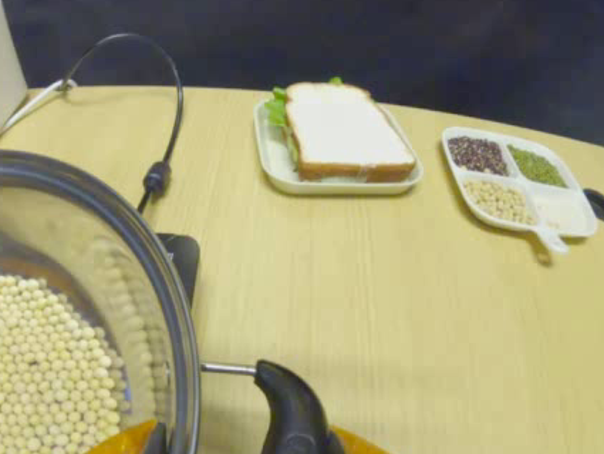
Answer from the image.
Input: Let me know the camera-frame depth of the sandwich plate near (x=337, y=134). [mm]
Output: 409 mm
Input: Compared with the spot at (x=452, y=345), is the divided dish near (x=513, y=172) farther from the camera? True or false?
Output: True
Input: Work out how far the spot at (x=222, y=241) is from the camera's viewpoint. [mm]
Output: 350 mm
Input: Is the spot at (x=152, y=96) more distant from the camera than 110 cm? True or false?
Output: False
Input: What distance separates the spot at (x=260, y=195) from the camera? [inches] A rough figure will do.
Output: 15 in
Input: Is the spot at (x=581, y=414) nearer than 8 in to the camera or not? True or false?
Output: False
